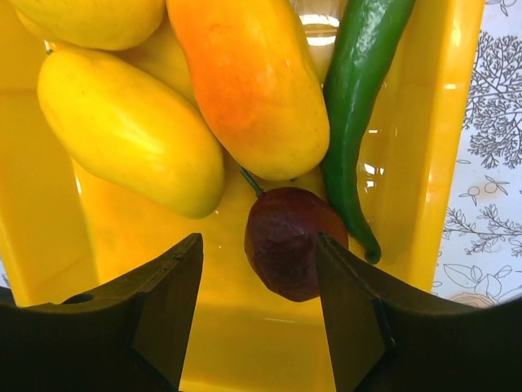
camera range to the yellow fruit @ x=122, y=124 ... 6.2 inches
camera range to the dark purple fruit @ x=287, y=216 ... 6.5 inches
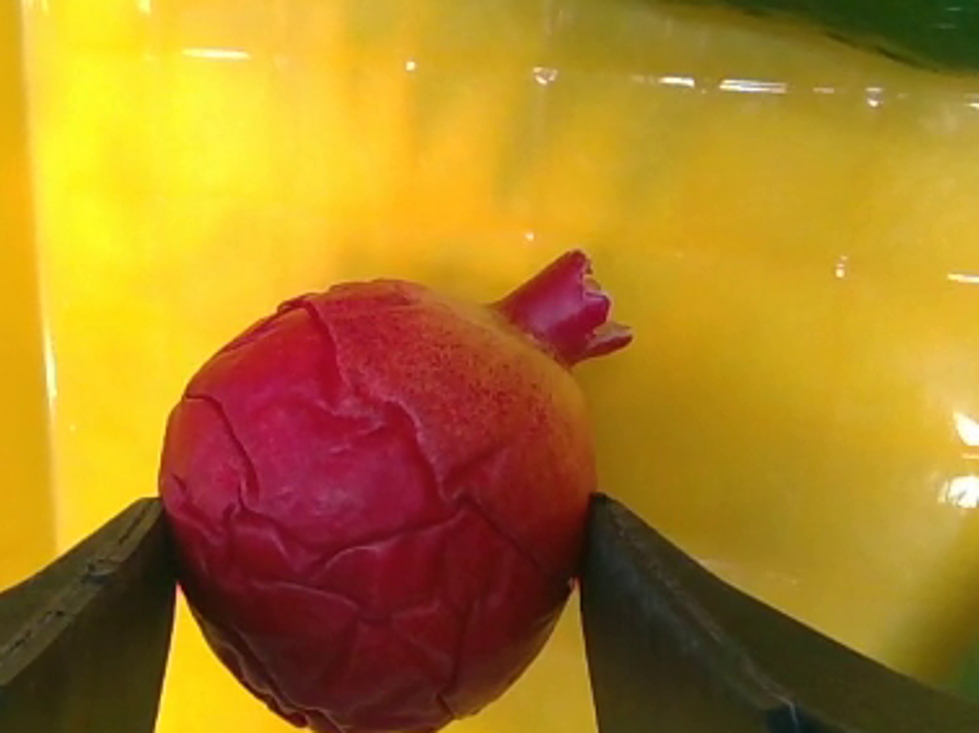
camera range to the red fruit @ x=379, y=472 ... 4.9 inches
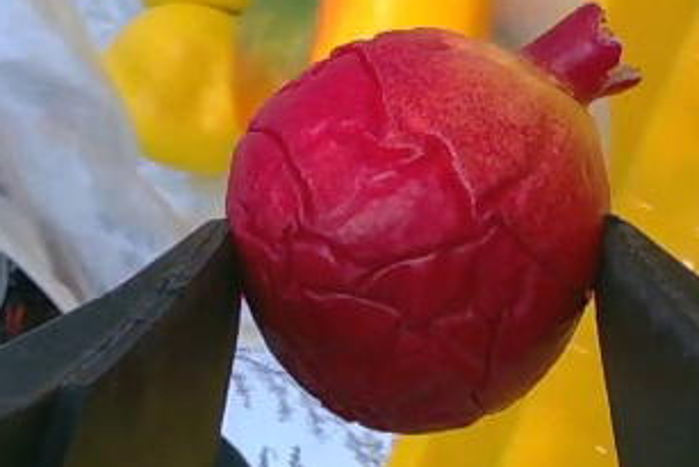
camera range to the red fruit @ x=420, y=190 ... 4.9 inches
